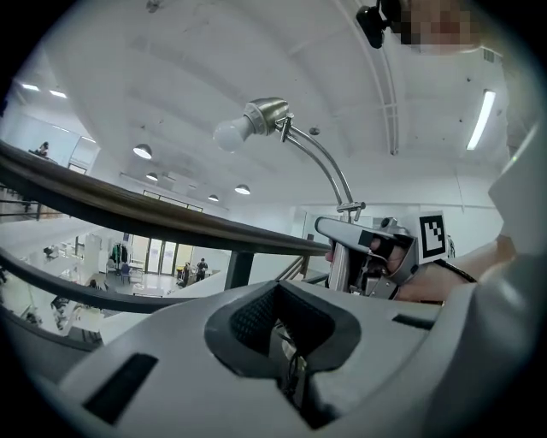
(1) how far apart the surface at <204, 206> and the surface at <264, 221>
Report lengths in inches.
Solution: 194.0 inches or so.
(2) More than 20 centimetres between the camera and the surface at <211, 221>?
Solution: Yep.
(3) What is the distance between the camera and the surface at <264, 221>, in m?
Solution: It's about 5.839 metres away.
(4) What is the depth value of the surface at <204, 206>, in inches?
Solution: Looks like 319.0 inches.
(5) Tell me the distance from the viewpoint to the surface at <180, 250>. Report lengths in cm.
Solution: 728.5 centimetres or so.
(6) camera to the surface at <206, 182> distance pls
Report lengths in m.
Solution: Close to 7.240 metres.
